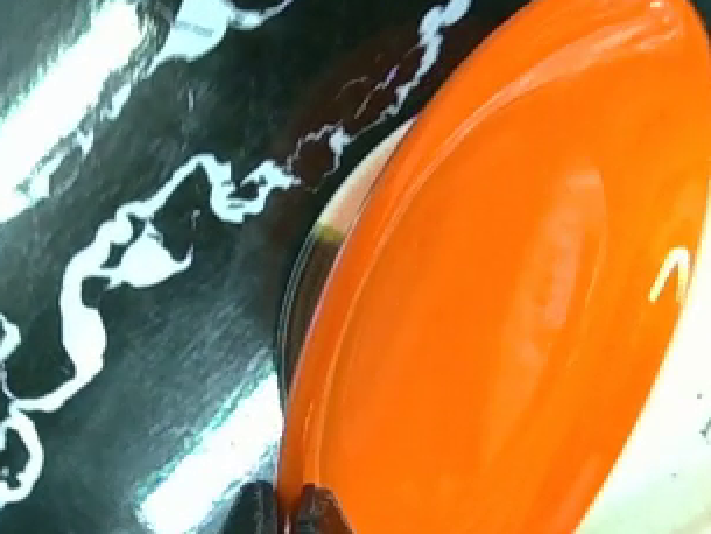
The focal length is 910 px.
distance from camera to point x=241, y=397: 255 millimetres
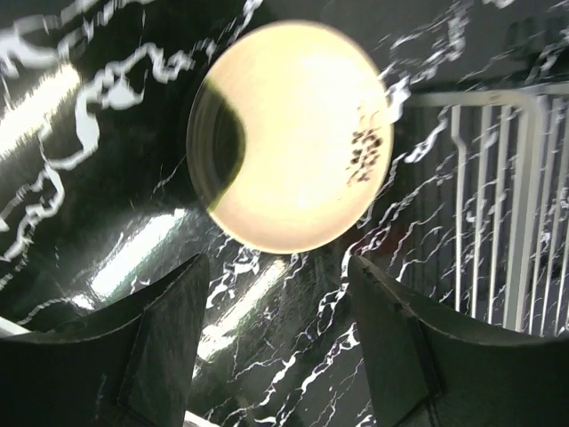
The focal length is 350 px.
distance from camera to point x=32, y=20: 173 millimetres
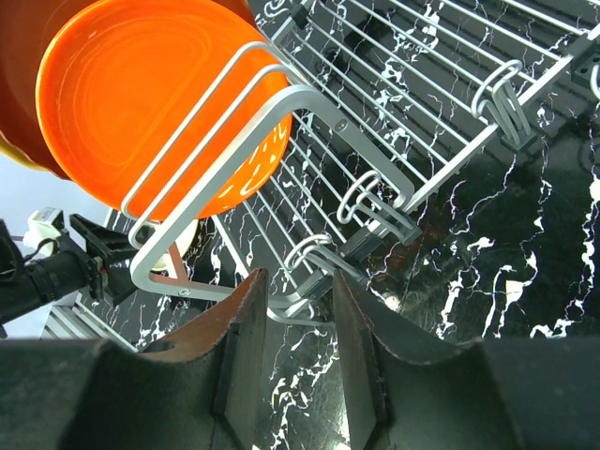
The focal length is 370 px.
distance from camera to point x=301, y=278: 433 millimetres
